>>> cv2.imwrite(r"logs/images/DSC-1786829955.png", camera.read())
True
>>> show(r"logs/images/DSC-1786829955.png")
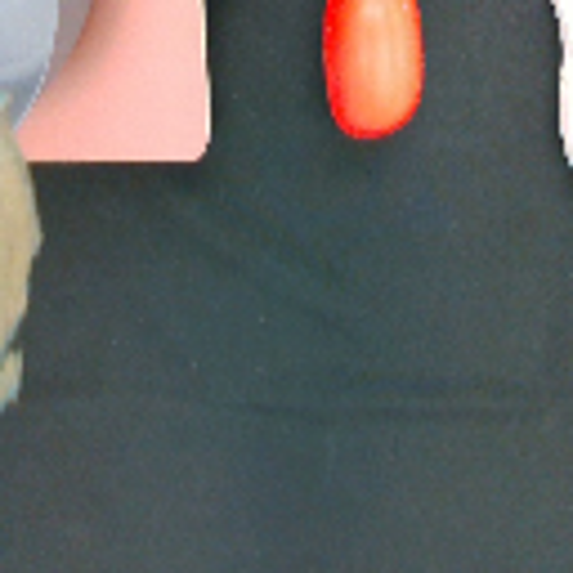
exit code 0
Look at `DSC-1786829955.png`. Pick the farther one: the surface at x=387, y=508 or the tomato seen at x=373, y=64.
the surface at x=387, y=508

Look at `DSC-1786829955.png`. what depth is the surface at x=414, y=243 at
approximately 0.347 meters

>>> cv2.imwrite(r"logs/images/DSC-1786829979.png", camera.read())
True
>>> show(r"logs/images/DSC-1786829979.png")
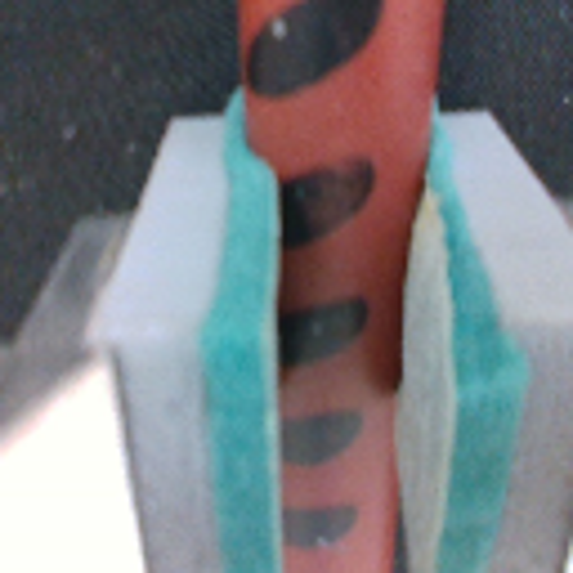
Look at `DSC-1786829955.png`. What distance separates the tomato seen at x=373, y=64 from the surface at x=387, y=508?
approximately 0.251 meters

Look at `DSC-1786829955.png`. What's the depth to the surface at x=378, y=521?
approximately 0.413 meters

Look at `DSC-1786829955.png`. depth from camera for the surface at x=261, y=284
approximately 0.351 meters

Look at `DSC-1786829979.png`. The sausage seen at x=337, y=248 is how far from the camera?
approximately 0.079 meters

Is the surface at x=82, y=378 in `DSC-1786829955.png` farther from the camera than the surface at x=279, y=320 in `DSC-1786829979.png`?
yes

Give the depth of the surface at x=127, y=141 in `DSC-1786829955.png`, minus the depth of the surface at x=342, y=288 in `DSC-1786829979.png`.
0.197 meters

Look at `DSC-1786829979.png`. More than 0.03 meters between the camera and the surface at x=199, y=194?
yes

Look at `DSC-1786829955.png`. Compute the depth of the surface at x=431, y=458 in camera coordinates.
approximately 0.399 meters

